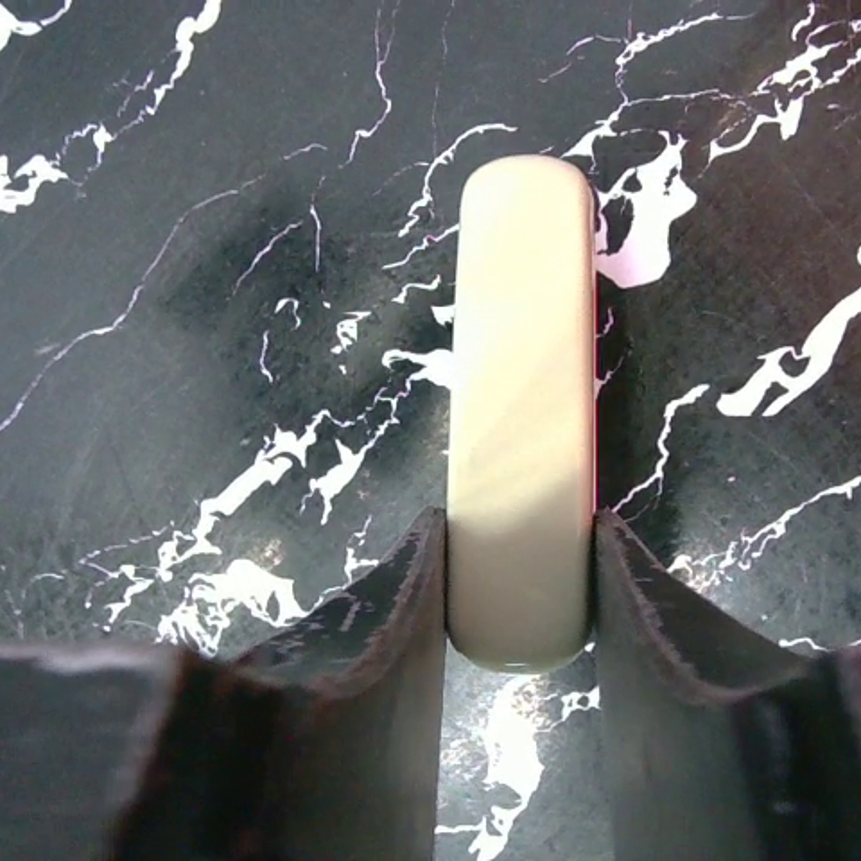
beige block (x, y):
(524, 359)
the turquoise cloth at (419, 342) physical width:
Turquoise cloth not visible
